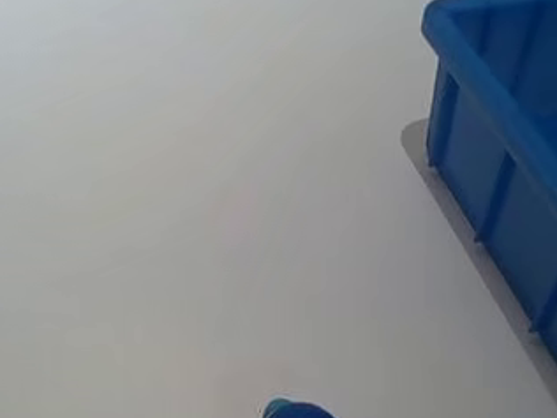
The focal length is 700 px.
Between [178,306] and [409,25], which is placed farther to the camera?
[409,25]

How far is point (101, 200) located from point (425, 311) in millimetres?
139

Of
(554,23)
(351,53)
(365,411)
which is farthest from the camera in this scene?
(351,53)

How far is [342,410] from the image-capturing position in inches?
9.25

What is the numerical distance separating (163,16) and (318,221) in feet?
0.532

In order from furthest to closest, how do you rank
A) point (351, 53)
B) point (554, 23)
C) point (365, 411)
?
1. point (351, 53)
2. point (554, 23)
3. point (365, 411)

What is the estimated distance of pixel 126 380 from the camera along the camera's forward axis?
238 mm

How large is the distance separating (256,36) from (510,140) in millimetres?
187

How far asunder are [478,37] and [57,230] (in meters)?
0.183

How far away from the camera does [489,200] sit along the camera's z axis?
0.259m

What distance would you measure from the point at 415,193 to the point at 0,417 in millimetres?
183

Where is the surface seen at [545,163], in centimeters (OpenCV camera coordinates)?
(8.3, -1.4, 21.1)

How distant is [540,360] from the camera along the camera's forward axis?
248 mm

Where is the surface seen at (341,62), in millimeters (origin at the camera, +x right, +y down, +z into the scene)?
(33, -75, 362)

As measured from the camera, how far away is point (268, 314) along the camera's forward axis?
0.258m

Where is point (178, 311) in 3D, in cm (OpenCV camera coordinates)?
(-3.7, 3.8, 25.8)

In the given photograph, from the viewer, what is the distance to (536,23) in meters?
0.279

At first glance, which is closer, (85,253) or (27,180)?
(85,253)

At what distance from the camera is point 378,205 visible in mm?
295

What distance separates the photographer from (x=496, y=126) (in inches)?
9.03

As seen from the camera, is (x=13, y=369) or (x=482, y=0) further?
(x=482, y=0)

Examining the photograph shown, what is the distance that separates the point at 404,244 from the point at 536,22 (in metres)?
0.104

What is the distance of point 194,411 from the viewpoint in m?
0.231
